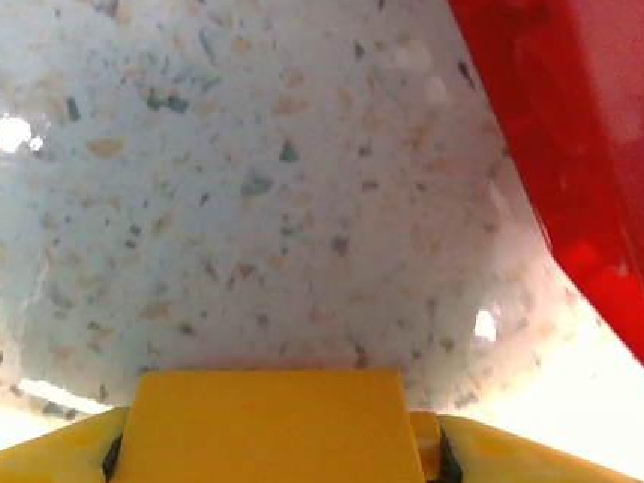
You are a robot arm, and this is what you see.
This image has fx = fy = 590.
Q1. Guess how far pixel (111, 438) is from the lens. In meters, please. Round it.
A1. 0.08

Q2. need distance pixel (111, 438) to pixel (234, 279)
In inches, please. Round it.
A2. 1

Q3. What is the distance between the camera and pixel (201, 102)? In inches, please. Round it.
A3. 3

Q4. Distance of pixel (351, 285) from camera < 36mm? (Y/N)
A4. N

